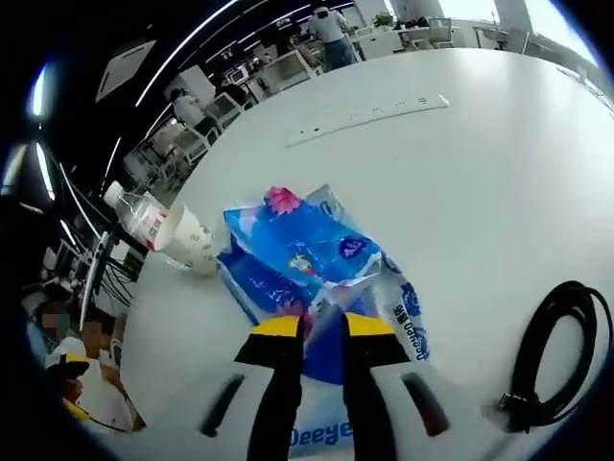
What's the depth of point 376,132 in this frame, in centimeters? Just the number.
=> 25.4
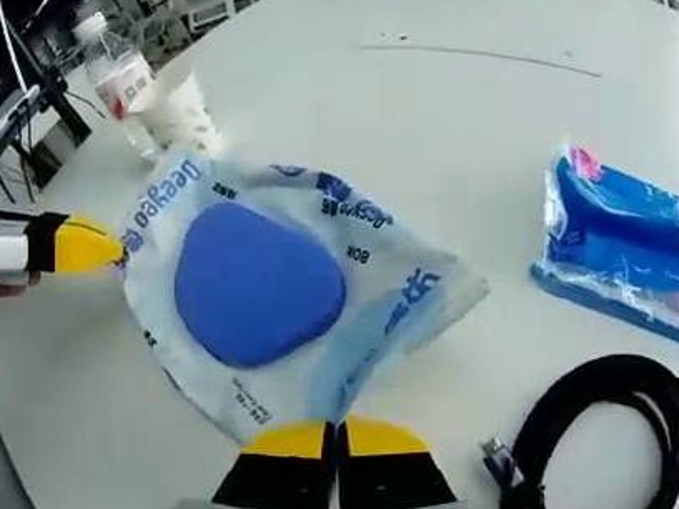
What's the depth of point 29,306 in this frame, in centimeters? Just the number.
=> 26.3
